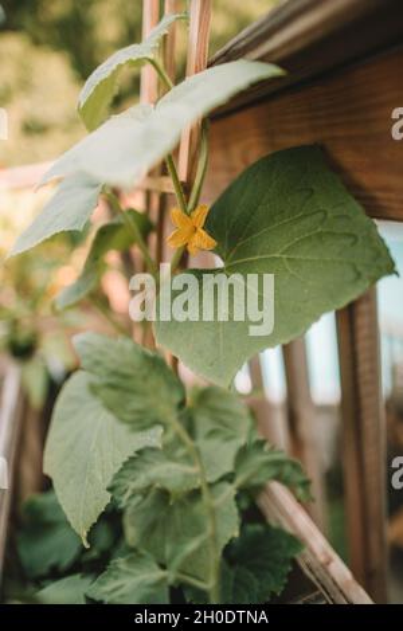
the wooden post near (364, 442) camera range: 43.4 inches
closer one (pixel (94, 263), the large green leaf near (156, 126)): the large green leaf near (156, 126)
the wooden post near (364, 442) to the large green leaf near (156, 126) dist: 23.7 inches
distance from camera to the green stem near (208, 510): 28.3 inches
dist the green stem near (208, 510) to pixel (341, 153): 13.0 inches
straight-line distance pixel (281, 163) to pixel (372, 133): 3.5 inches
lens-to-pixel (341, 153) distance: 31.1 inches
